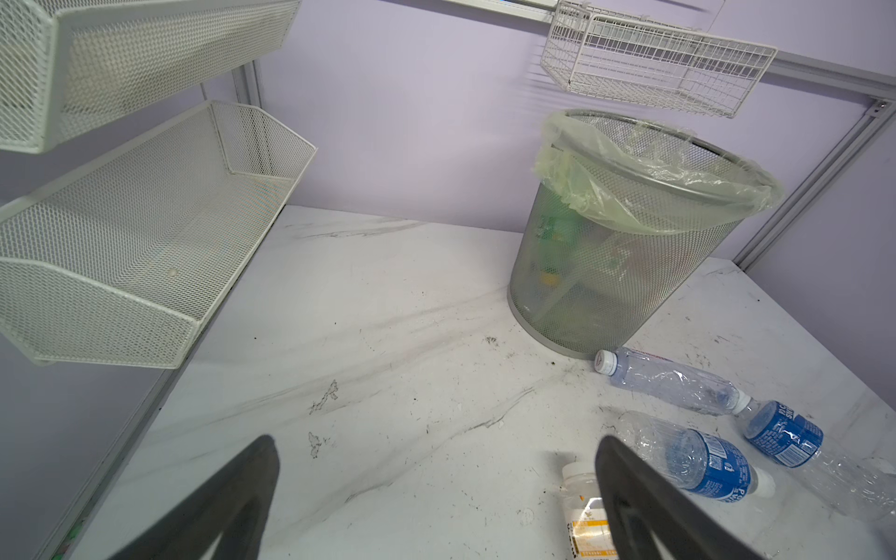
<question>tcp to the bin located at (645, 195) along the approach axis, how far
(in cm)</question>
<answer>25.4 cm</answer>
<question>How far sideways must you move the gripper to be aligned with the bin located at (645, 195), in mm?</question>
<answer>right by 212 mm</answer>
